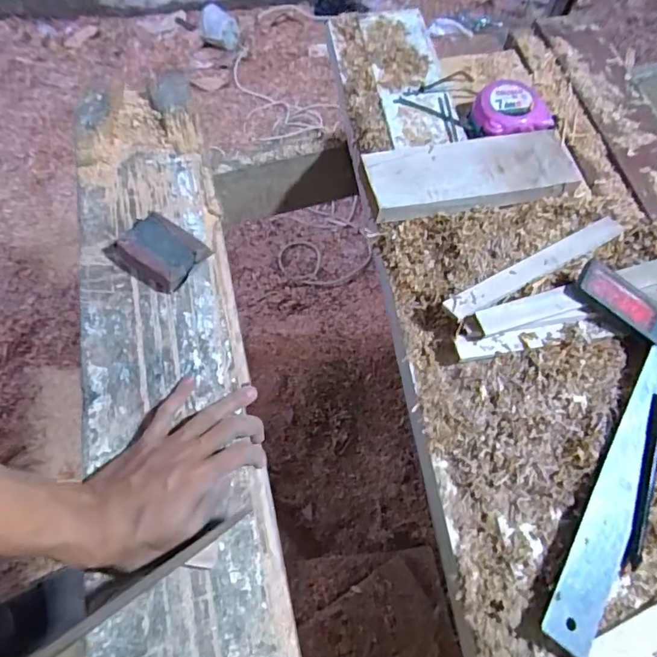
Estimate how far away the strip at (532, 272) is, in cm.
47.4
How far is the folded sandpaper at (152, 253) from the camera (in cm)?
46.1
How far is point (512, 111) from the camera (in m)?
0.55
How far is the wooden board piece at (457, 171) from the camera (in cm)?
52.0
